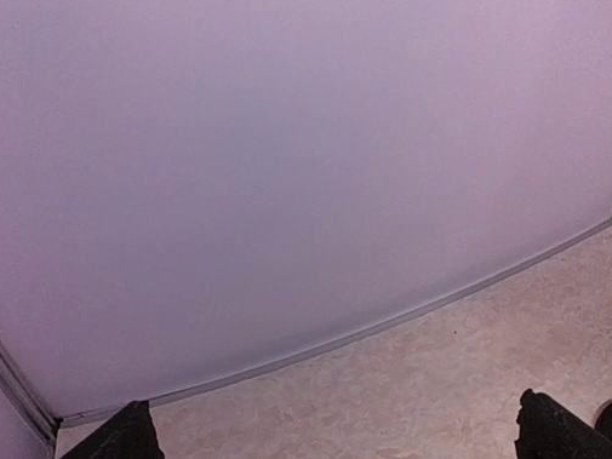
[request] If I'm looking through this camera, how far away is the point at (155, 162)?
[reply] 0.474 m
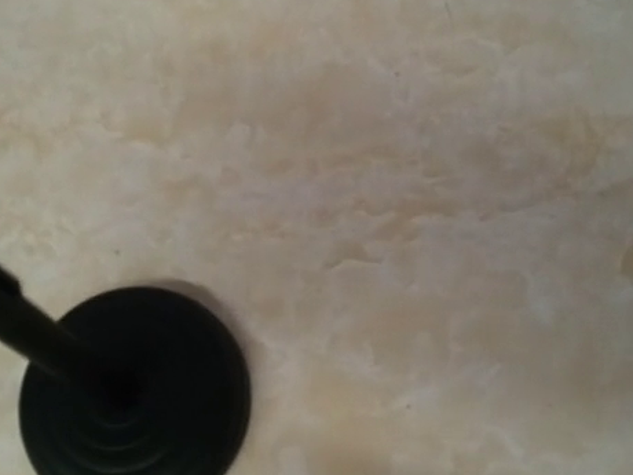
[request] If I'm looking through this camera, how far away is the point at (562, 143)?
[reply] 0.358 m
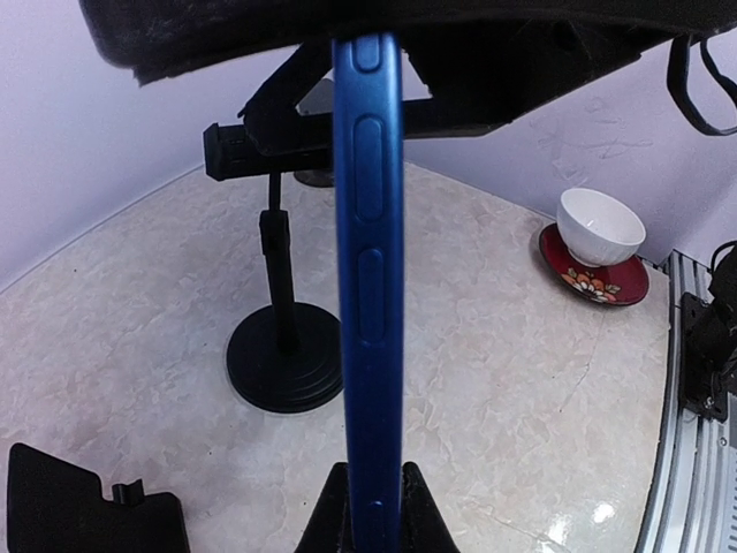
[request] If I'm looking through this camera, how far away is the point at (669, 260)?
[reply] 0.530 m
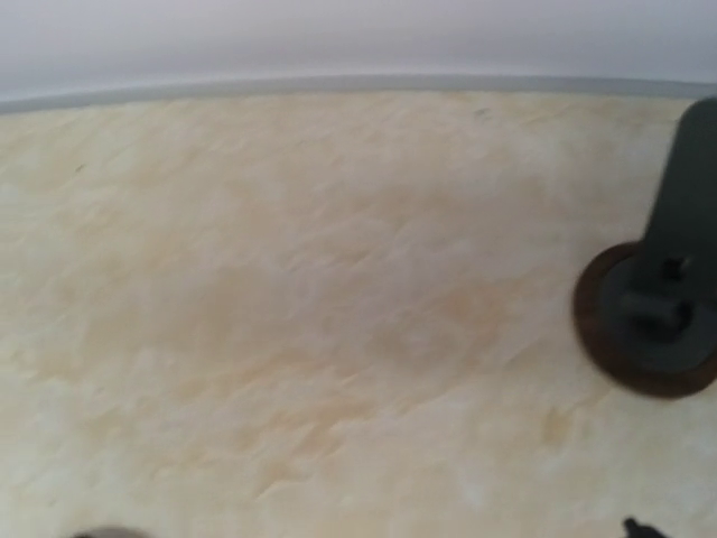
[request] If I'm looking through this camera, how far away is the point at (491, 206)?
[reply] 0.339 m
